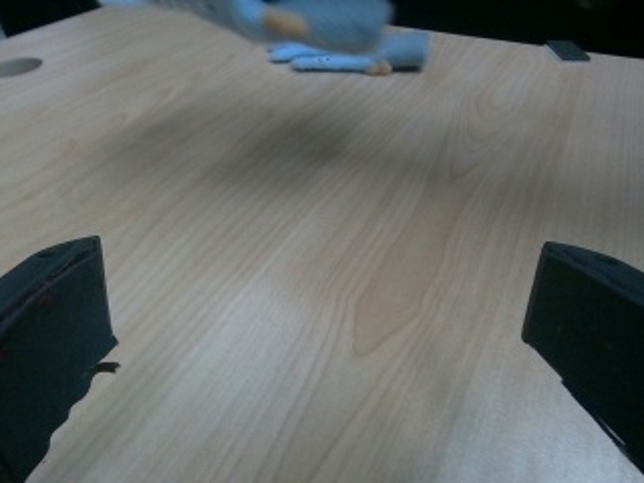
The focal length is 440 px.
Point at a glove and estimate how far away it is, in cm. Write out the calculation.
Position in the image: (401, 55)
Edges: (291, 62), (427, 49)
Apparent size = √((427 − 291)² + (62 − 49)²) = 137 px
Actual size ≈ 10.8 cm
Depth = focal length × actual size / apparent size = 440 × 10.8 / 137 = 34.7 cm
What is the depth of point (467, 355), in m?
0.154
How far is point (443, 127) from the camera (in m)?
0.279
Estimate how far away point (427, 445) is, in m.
0.131
